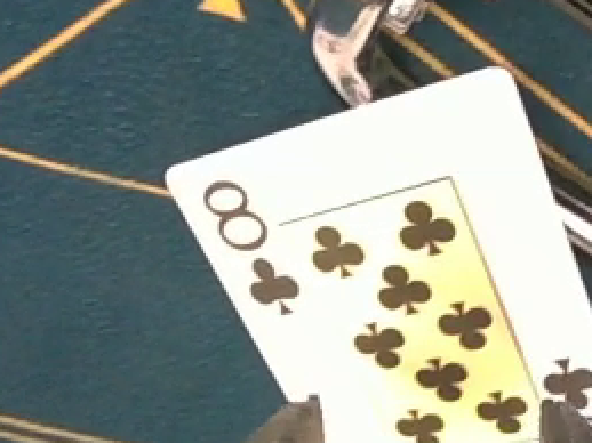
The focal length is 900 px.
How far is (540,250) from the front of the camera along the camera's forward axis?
151 mm

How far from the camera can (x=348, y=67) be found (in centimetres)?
13.8

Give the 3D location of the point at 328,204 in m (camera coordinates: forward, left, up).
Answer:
(0.159, -0.006, 0.003)

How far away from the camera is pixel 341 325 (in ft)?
0.56

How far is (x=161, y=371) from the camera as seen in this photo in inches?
7.30

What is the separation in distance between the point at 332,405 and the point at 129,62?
0.07 m

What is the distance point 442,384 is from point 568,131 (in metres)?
0.05

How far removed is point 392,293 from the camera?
163 millimetres

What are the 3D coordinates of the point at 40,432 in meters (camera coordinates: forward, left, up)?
(0.197, 0.053, -0.045)

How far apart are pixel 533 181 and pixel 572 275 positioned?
0.02 metres

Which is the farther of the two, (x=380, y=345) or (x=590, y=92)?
(x=380, y=345)

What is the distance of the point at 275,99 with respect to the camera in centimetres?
16.0

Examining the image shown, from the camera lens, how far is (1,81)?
169mm

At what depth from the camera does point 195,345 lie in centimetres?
18.2

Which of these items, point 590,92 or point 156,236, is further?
point 156,236

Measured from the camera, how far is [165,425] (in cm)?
19.0

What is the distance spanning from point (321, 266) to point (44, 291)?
0.06 meters

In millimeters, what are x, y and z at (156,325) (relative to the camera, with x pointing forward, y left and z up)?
(182, 27, -21)

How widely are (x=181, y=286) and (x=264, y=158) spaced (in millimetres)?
34
